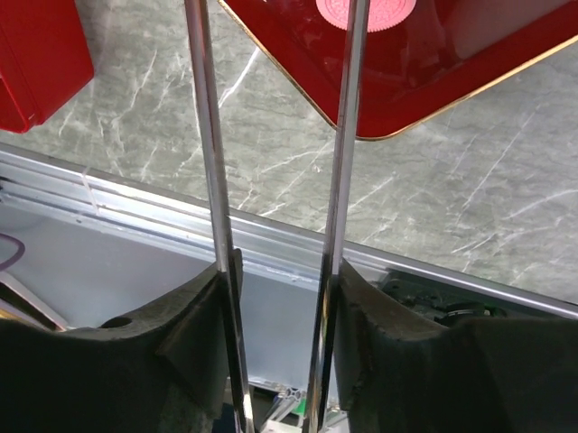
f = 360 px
Compare the surface at 11,190 with the surface at 476,148: which one is closer to the camera?
=> surface at 476,148
If I'm looking through this camera, how far away is the surface at 351,254 in mm?
=> 338
does the surface at 246,170 sit closer to the lens than the surface at 457,23 does
=> no
What's the range from the camera to the surface at 115,37 in mm?
=> 217
How far back from the lens is the surface at 32,97 in mm?
=> 194
